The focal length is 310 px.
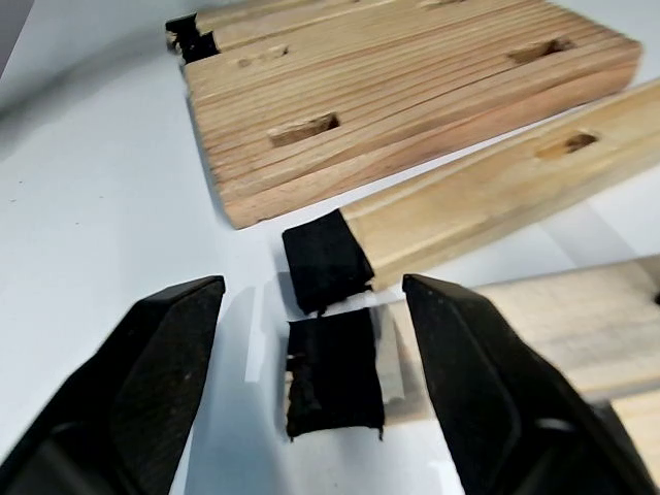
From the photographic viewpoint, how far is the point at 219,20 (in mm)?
259

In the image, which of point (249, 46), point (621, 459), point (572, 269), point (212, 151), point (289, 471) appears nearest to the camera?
point (621, 459)

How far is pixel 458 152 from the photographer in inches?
6.42

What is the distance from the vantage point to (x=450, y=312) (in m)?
0.071

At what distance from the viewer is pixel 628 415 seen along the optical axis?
87 millimetres

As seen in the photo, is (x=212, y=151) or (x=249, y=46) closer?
(x=212, y=151)

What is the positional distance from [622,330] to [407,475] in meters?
0.087

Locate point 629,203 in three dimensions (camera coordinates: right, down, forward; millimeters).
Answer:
(135, -27, 137)

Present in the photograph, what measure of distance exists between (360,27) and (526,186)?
17.1 centimetres

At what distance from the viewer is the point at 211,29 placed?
0.819ft

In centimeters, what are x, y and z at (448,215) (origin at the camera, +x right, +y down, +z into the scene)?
(4.9, -2.0, 12.2)

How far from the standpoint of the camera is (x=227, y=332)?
0.127m

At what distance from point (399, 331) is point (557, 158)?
0.100 meters

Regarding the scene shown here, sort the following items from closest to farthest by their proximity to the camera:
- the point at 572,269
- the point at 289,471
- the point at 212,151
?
the point at 289,471, the point at 572,269, the point at 212,151

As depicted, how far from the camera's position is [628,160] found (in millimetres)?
125

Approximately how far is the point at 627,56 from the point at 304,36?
18.9 cm

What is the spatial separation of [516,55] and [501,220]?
124 millimetres

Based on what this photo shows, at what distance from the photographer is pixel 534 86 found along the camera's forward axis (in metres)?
0.157

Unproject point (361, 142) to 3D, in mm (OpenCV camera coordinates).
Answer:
(18, -58, 148)

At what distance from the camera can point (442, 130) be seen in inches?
5.89

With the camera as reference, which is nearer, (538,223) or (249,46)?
(538,223)

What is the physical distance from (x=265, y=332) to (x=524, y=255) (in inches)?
4.33

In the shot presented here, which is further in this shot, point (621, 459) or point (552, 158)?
point (552, 158)
